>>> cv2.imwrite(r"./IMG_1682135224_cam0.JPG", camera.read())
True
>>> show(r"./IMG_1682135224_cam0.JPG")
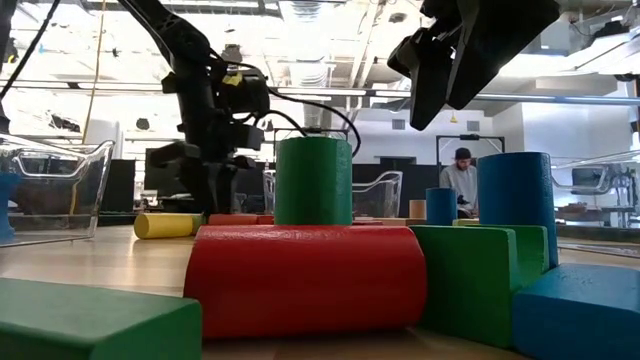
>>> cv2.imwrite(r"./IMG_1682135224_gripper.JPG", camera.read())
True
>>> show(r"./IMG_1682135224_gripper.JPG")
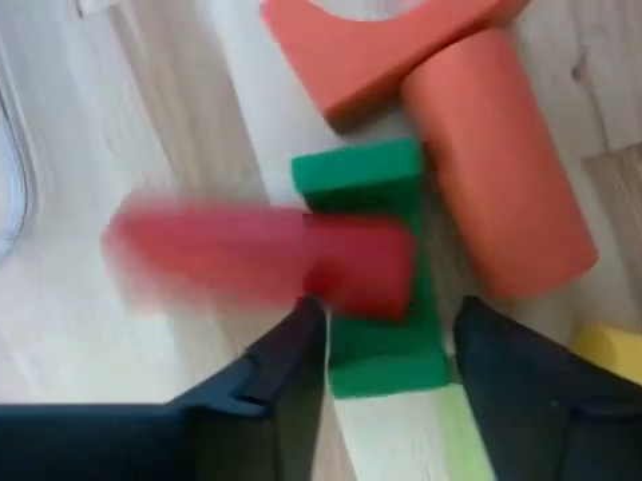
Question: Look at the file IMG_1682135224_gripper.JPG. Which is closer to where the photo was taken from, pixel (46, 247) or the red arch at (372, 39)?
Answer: The closer one is the red arch at (372, 39).

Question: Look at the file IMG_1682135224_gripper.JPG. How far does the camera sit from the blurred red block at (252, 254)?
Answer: I'd say 10.2 cm.

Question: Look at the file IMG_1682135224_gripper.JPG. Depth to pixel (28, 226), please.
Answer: Close to 14.4 cm.

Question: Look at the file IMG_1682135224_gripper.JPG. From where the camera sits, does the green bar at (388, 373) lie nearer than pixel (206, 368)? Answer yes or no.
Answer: yes

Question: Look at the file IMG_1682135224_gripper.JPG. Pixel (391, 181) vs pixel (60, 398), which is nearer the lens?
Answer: I'd say pixel (391, 181).

